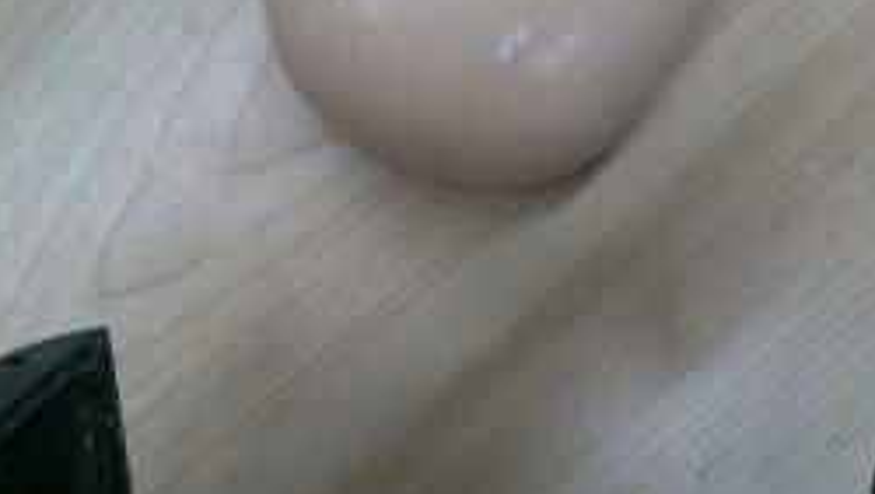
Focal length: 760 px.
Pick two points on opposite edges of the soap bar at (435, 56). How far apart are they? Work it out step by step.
Actual size ≈ 5.3 cm
Opposite edges: (278, 56), (684, 56)
Size in the image = 684 - 278 = 406 px
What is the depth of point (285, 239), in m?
0.118
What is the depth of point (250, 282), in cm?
11.9
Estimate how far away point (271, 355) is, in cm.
12.1
